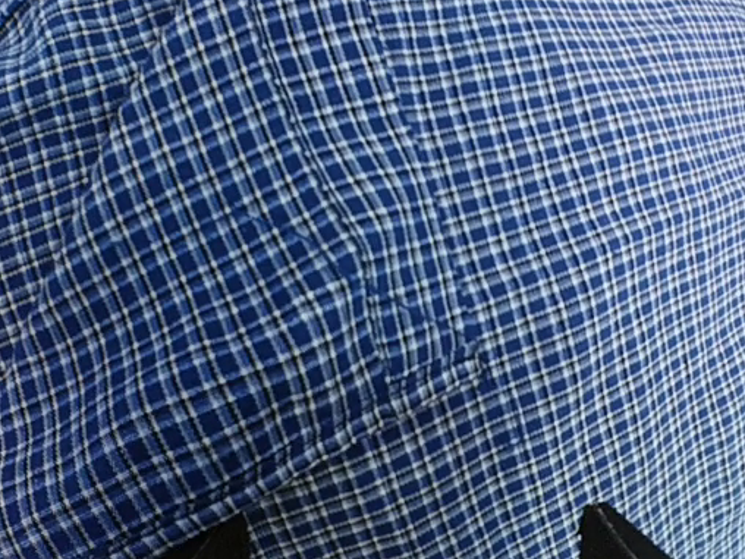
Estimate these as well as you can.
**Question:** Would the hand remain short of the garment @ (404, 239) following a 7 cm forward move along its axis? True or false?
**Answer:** False.

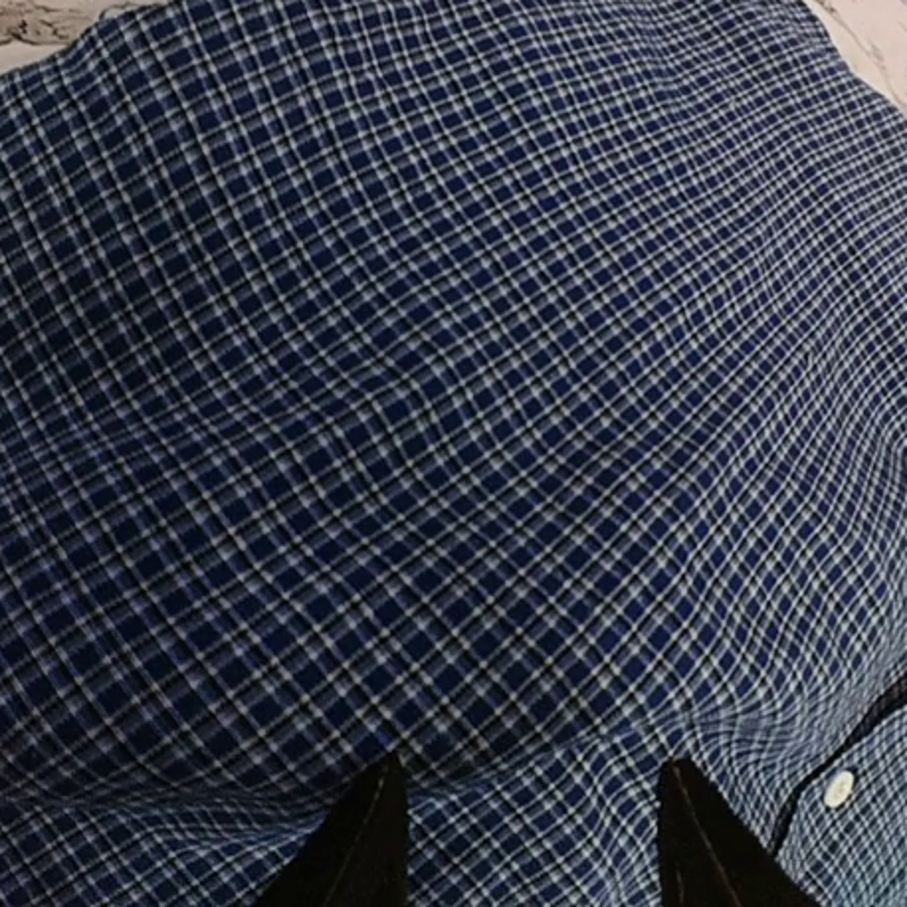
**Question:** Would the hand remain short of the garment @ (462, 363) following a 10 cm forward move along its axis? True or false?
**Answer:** False.

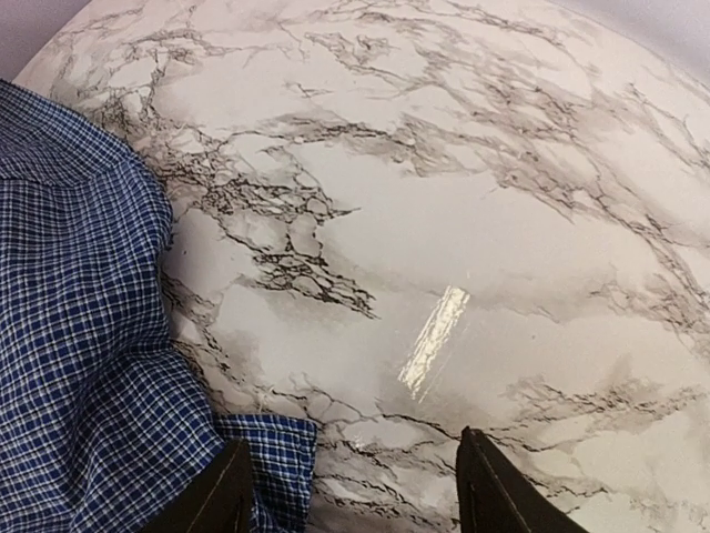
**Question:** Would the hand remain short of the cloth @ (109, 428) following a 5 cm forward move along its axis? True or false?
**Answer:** False.

